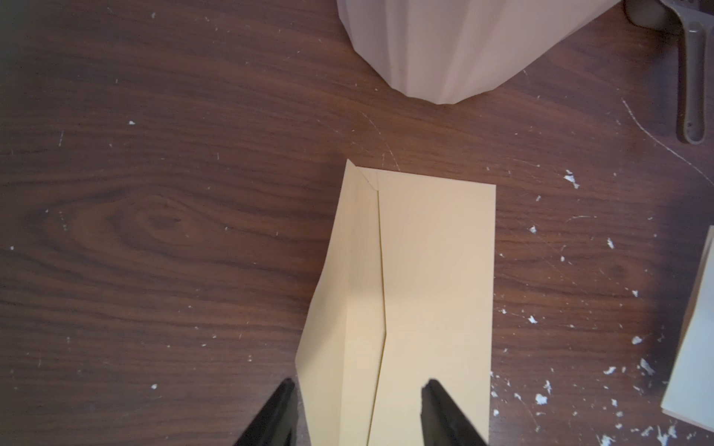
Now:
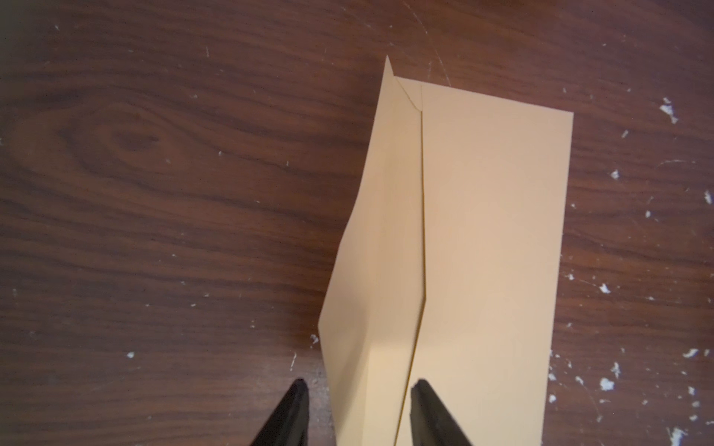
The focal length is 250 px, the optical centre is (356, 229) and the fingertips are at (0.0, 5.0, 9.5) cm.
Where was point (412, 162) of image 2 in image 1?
[371, 228]
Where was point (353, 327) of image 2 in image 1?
[329, 357]
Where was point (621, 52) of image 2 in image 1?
[530, 138]
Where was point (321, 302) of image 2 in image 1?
[299, 338]
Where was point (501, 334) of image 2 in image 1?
[448, 360]
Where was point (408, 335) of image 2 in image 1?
[374, 362]
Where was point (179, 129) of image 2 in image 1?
[196, 212]
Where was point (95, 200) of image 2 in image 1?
[132, 267]
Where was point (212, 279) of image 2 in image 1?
[218, 324]
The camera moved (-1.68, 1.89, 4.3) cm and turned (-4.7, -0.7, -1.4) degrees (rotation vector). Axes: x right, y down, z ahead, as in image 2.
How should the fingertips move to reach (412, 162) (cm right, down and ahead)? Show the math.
Match in image 1: (371, 228)
Lens distortion: small, but non-square pixels can throw off triangulation
Estimated depth ≈ 13.4 cm
Right of the camera ≈ 3.0 cm
Down from the camera ≈ -3.4 cm
From the fingertips = (right, down, depth) - fingertips = (3.0, -3.4, 13.4) - (0.0, 5.0, 9.5) = (3.0, -8.4, 3.9) cm
Between the fingers? no
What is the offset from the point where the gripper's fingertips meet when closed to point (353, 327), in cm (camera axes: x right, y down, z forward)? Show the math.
Match in image 1: (329, 357)
Lens distortion: small
Corrected for the turn = (329, 357) rotated by (4.7, 0.7, 1.4) degrees = (330, 331)
Parallax in x = 330 - 353 = -23 px
Pixels from centre = 330 - 356 = -26 px
Depth = (focal length × move right - pixels from centre × move ahead) / parallax = (250 × (-1.68) - (-26) × 4.3) / (-23) = (-420 - (-111.8)) / (-23) = -308.2 / (-23) = 13.4 cm
Right of the camera ≈ -0.1 cm
Down from the camera ≈ 4.9 cm
From the fingertips = (right, down, depth) - fingertips = (-0.1, 4.9, 13.4) - (0.0, 5.0, 9.5) = (-0.1, -0.1, 3.9) cm
Between the fingers? no
